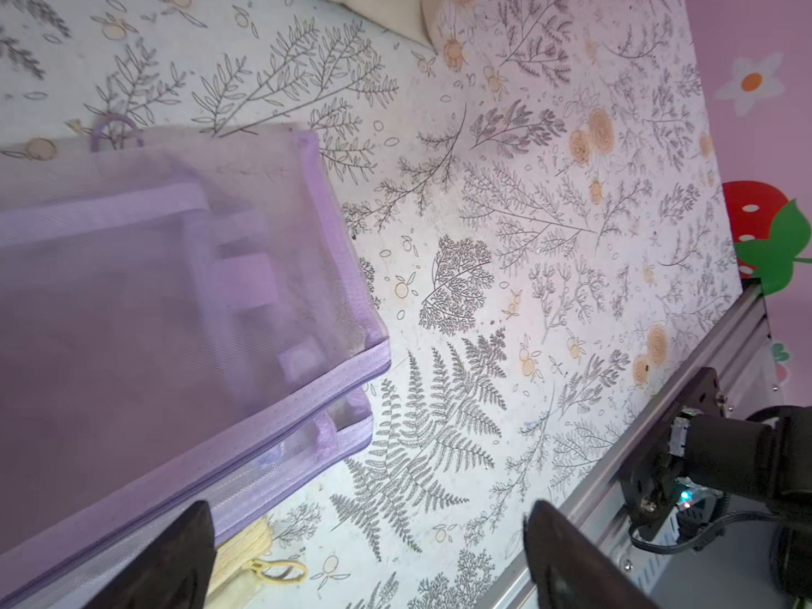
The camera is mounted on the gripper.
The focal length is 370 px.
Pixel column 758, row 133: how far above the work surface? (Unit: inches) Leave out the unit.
1.1
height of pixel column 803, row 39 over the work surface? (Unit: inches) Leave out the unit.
2.9
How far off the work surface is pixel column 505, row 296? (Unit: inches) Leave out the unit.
0.0
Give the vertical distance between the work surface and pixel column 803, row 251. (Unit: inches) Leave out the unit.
1.8
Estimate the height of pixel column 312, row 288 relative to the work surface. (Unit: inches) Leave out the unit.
0.0
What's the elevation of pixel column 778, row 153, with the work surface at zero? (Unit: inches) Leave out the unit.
1.6
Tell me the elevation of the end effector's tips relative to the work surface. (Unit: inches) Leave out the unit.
3.8
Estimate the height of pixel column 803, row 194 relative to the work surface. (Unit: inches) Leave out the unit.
2.2
